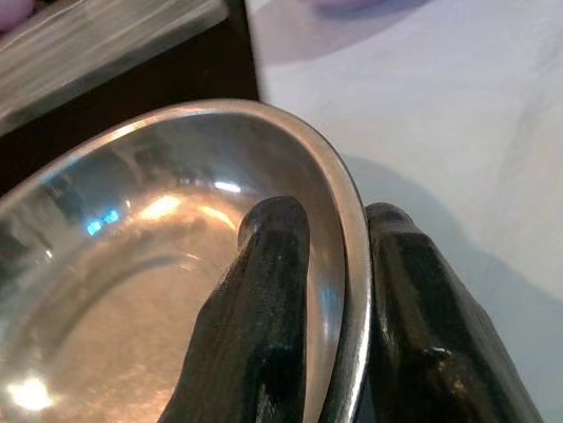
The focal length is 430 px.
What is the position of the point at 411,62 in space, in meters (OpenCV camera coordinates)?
(0.053, -0.060, 0.167)

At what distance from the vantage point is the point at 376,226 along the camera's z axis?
0.089m

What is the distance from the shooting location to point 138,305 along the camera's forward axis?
16.1 centimetres

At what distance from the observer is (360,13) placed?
0.697 ft

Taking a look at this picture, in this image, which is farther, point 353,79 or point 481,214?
point 353,79

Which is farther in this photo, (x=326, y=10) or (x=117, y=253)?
(x=326, y=10)

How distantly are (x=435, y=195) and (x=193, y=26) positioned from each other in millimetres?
313

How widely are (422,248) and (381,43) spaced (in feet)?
0.455

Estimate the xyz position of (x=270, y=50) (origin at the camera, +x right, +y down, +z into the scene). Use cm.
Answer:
(-0.6, -9.1, 23.6)

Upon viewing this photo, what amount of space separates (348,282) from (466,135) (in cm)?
7.8

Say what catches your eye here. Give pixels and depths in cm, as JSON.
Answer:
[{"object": "steel plate", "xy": [118, 291], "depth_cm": 17.1}]

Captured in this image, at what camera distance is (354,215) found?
8.9 cm

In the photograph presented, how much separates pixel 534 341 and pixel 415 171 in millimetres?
60

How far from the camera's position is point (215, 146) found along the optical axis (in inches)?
6.11

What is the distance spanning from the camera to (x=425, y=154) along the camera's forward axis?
13.2 cm

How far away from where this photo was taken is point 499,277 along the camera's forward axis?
0.096 m

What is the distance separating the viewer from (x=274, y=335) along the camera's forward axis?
0.061 m
